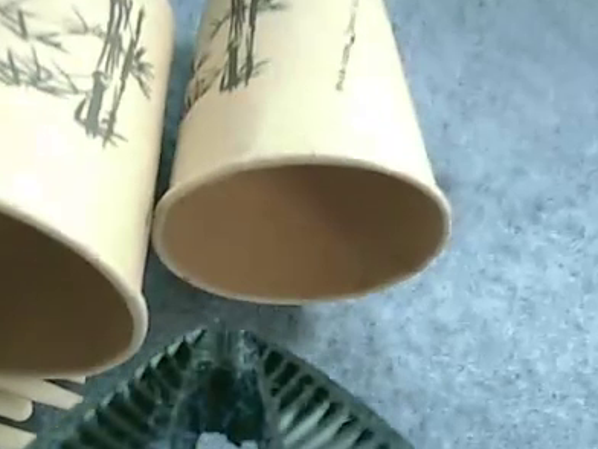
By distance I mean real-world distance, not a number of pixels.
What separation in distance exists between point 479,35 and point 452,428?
153 mm

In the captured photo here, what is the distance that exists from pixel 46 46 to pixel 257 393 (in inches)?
3.18

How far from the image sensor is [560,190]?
0.27m

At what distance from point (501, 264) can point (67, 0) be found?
16.8 cm

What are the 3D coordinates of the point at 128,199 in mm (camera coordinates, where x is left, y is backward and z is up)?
(34, -138, 5)

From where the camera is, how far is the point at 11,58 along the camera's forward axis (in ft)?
0.43

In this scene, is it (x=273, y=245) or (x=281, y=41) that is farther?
(x=273, y=245)

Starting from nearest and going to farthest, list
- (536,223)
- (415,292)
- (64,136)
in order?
(64,136) < (415,292) < (536,223)

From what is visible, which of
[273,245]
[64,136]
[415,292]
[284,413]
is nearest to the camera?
[284,413]

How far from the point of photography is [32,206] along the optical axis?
114 mm

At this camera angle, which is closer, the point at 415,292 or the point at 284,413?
the point at 284,413

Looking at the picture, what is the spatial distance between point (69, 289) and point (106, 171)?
0.05 meters

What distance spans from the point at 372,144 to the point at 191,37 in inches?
4.08

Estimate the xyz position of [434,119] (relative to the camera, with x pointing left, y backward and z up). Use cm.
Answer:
(-5.0, -25.5, 3.9)

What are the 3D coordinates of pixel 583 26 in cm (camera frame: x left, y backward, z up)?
(-12.4, -30.5, 8.6)

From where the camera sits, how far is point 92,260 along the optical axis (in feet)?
0.40

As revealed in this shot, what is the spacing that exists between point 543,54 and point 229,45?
0.558 feet

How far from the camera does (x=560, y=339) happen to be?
0.801ft

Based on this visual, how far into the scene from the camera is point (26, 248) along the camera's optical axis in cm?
17.8

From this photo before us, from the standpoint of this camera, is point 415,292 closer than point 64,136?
No

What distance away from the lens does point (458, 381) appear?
0.22 metres

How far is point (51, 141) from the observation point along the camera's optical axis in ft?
0.41

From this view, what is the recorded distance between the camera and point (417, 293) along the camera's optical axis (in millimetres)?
225
